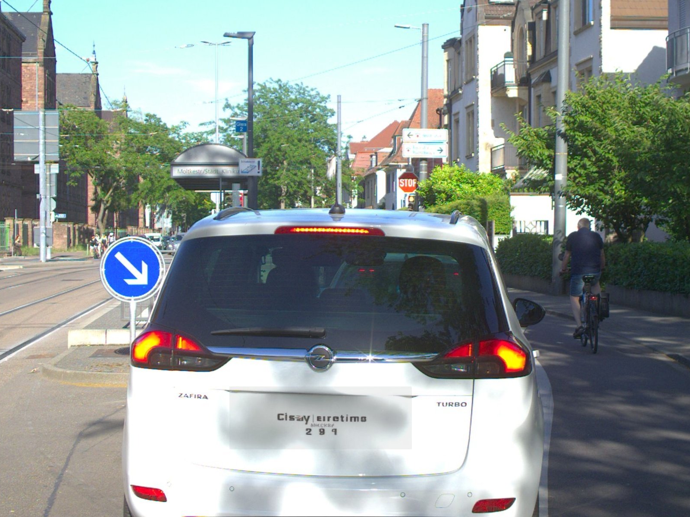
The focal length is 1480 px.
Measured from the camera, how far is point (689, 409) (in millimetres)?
13630

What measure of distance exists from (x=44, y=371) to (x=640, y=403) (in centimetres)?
616

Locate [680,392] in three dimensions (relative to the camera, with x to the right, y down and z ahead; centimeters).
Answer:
(336, 134, 1489)

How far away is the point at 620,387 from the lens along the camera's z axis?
15400mm

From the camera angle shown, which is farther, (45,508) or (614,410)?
(614,410)

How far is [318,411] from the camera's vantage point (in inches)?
231

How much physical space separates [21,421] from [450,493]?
22.3 feet

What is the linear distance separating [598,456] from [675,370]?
7291 mm

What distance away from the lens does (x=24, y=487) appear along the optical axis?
8.81 meters

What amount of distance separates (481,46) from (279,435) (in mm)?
65636

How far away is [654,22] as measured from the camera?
1954 inches

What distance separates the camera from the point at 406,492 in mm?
5807

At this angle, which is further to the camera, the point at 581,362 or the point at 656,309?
the point at 656,309

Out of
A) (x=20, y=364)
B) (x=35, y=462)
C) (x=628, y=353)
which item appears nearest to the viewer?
(x=35, y=462)

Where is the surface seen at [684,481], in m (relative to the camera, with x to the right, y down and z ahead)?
(2.21, 1.44, 9.66)

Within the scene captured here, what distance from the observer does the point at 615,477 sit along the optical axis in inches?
387

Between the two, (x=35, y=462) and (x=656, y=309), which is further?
(x=656, y=309)

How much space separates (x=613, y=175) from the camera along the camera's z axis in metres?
34.7

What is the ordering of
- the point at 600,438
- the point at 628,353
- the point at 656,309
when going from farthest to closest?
the point at 656,309
the point at 628,353
the point at 600,438

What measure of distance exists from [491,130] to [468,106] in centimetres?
701

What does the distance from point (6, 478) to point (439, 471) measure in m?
4.22

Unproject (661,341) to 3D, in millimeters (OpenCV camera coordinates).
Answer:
(4603, 1206, 21607)

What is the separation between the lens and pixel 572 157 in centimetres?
3474
